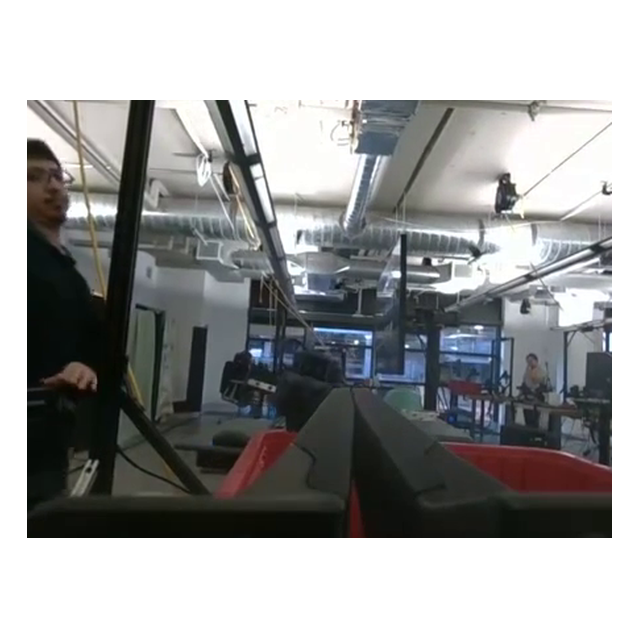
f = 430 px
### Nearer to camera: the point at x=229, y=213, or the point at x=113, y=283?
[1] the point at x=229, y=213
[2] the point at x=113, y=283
[2] the point at x=113, y=283

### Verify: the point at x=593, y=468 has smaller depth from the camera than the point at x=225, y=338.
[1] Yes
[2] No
[1] Yes

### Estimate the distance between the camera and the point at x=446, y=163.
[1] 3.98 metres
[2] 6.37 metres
[1] 3.98 metres

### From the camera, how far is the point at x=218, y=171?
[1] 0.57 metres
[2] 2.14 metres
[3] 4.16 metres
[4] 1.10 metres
[3] 4.16 metres

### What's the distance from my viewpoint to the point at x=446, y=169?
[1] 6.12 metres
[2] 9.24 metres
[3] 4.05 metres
[3] 4.05 metres

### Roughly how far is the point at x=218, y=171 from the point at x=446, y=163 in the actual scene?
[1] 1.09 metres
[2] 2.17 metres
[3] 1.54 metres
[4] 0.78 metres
[2] 2.17 metres

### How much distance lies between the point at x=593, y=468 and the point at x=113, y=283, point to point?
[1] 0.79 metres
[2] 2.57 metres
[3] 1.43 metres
[1] 0.79 metres

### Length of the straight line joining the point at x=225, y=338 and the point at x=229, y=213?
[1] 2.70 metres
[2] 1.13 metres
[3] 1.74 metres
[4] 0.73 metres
[3] 1.74 metres

